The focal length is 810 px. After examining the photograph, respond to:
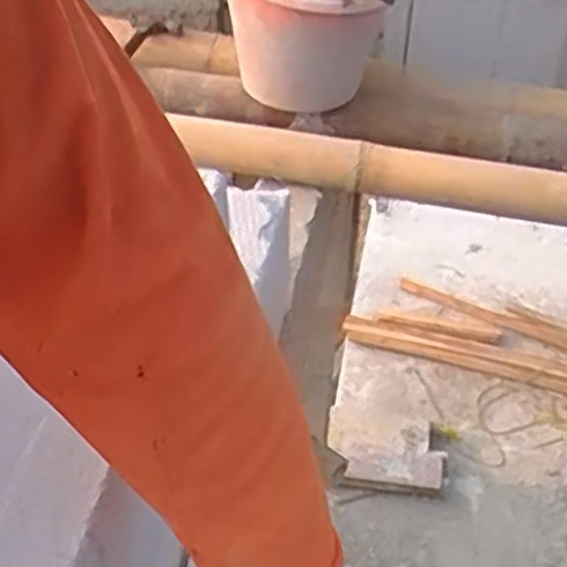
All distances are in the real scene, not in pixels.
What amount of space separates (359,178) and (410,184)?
0.270 ft

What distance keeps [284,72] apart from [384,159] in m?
0.209

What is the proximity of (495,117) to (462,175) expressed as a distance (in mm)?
159

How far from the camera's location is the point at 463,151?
1.243 metres

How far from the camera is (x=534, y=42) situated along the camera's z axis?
1455 mm

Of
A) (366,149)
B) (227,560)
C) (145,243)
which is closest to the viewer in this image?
(145,243)

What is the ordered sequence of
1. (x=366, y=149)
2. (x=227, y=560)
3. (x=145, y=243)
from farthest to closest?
(x=366, y=149) → (x=227, y=560) → (x=145, y=243)

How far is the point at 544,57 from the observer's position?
145.8 cm

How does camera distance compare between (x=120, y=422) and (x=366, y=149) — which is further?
(x=366, y=149)

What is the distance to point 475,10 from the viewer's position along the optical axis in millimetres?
1493

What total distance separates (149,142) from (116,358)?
78 millimetres

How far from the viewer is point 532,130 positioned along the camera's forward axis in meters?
1.290

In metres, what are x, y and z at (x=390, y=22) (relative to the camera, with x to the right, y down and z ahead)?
(0.197, -0.484, 1.582)

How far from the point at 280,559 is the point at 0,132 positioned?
202mm

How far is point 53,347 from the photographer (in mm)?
297

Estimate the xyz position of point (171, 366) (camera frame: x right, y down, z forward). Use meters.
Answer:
(-0.041, 0.031, 0.297)

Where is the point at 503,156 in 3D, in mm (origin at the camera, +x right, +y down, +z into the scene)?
(336, -191, 1291)

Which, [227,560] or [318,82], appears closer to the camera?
[227,560]

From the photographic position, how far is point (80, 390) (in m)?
0.306

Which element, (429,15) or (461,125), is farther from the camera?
(429,15)

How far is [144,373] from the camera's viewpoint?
29.5 centimetres

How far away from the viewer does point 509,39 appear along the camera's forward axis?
1480mm

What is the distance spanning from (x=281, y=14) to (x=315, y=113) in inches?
6.08
